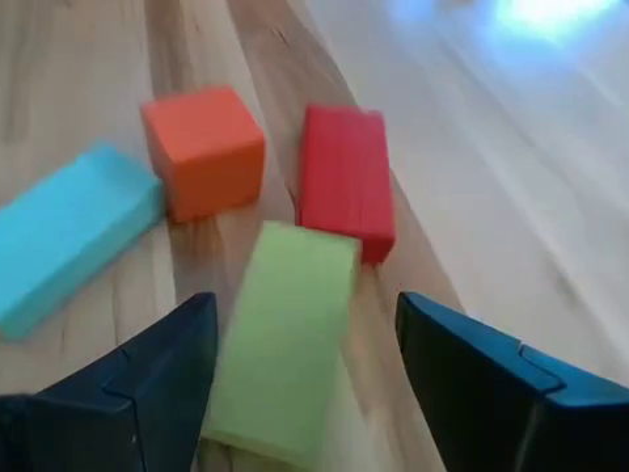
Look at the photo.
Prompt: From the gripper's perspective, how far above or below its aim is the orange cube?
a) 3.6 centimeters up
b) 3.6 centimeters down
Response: a

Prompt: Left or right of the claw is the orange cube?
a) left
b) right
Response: a

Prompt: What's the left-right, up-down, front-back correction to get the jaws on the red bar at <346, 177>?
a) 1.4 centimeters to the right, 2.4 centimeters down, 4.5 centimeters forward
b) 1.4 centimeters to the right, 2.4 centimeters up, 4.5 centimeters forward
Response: b

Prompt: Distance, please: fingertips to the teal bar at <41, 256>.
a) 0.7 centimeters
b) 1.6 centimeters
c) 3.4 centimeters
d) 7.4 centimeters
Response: d

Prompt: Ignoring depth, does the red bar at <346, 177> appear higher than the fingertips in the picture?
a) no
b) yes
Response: b

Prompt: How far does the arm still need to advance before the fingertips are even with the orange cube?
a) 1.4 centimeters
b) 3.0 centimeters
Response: b

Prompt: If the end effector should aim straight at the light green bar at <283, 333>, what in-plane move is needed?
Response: 0.7 centimeters to the left, 0.5 centimeters down.

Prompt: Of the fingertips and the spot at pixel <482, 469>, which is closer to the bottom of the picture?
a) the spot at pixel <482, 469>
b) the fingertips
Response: a

